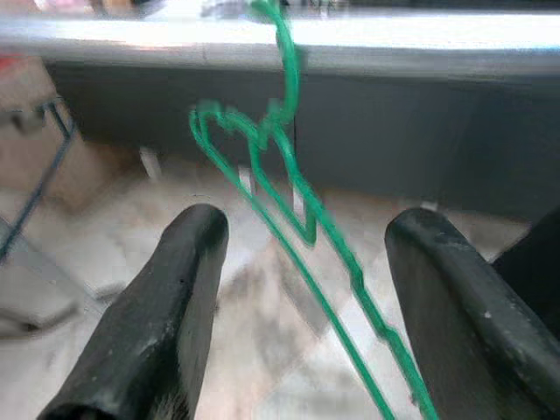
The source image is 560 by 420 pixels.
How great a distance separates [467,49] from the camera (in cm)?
12.6

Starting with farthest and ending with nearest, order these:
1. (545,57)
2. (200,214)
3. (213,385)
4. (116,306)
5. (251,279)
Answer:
1. (251,279)
2. (213,385)
3. (545,57)
4. (200,214)
5. (116,306)

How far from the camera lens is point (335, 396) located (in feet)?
2.436

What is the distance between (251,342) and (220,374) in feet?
0.323

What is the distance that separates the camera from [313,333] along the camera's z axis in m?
0.844

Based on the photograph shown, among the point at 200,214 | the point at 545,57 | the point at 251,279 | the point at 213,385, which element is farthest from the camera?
the point at 251,279

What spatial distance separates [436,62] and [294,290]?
841mm

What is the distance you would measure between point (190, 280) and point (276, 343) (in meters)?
0.820

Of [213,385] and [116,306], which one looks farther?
[213,385]

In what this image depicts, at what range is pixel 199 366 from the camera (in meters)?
0.073

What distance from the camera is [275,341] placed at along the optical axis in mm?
834

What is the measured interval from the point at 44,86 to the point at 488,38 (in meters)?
1.141

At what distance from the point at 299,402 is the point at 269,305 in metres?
0.241

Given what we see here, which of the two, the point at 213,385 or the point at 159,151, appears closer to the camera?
the point at 213,385

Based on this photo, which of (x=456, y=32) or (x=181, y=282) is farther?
(x=456, y=32)

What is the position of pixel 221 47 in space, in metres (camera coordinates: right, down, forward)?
(-0.025, -0.070, 0.148)

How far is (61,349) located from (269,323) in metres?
0.512

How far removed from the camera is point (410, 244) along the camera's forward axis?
87 millimetres

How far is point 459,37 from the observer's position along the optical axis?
125 millimetres

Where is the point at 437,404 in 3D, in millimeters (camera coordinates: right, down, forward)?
(36, 43, 78)

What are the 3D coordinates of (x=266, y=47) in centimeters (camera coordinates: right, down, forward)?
(-0.5, -6.7, 14.2)

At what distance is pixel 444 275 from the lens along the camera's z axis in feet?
0.233

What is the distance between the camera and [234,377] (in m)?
0.779
